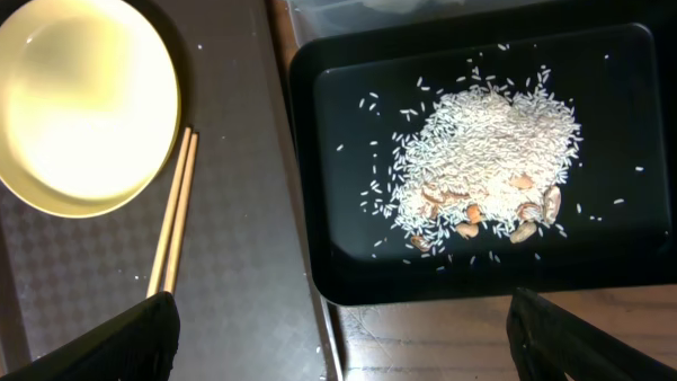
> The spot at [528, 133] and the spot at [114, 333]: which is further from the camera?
The spot at [528, 133].
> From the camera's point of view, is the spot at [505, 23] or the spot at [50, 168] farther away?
The spot at [50, 168].
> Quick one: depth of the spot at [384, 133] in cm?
About 28.4 cm.
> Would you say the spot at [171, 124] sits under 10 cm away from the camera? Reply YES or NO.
NO.
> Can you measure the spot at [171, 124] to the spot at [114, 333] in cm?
About 25.9 cm.
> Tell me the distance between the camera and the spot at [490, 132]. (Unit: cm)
About 27.2 cm.
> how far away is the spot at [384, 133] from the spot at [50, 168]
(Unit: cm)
About 29.4 cm.
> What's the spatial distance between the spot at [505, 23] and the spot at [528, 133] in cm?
About 8.0 cm.
